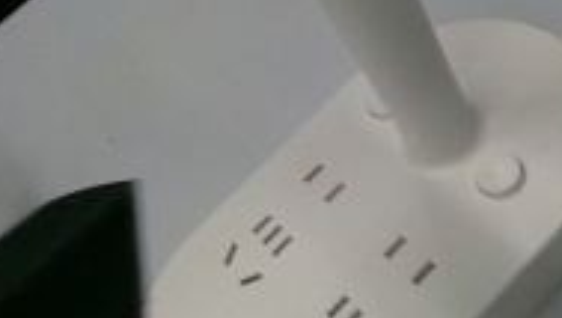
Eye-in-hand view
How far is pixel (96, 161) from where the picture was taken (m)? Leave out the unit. 0.335
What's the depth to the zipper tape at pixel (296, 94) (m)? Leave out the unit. zipper tape not visible
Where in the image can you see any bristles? not found
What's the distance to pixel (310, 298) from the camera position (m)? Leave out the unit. 0.196
